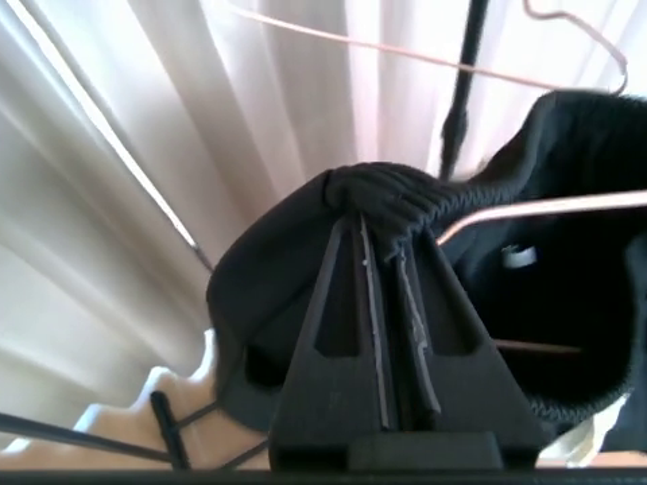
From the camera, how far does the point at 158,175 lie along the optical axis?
2.392ft

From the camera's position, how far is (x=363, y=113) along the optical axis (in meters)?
0.86

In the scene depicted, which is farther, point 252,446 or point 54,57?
point 252,446

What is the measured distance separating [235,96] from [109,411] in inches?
40.45

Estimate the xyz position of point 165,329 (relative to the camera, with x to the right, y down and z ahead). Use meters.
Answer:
(-0.401, 0.220, 1.123)

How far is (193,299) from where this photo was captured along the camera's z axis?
3.561 ft

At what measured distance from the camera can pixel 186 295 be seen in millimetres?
1055

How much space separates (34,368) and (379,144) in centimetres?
92.7

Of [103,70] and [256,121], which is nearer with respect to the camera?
[103,70]

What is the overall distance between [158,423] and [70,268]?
0.61m

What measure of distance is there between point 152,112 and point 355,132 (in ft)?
1.33

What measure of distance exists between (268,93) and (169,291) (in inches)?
20.96

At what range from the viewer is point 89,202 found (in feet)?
2.32

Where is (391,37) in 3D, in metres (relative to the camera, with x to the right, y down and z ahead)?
(0.115, -0.351, 0.738)

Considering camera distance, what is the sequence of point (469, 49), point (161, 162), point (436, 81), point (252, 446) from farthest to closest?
point (252, 446) > point (436, 81) > point (161, 162) > point (469, 49)

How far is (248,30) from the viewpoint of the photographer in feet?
1.99

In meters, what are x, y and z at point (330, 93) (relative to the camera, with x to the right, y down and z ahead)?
(0.013, -0.265, 0.777)

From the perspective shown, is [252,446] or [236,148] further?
[252,446]

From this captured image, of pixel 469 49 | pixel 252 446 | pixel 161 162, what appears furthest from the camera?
pixel 252 446

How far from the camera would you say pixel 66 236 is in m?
0.74

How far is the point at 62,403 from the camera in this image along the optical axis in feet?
3.84

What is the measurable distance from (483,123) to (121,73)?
85.0cm

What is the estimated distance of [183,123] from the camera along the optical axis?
0.68 m
